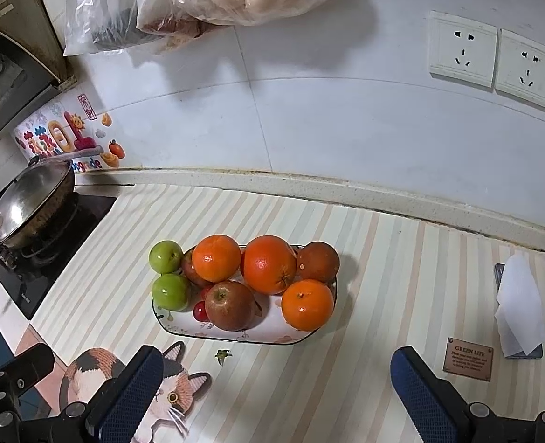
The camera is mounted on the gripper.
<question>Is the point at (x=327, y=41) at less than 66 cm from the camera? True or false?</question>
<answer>True.</answer>
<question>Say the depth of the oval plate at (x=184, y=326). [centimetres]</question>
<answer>36.8 cm.</answer>
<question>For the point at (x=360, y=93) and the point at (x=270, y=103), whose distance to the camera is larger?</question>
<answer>The point at (x=270, y=103).</answer>
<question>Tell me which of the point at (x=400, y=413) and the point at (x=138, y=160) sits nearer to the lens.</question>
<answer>The point at (x=400, y=413).</answer>
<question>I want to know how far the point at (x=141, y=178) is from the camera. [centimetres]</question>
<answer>69.5 cm.</answer>
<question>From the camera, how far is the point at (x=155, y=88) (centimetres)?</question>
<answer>47.6 cm.</answer>
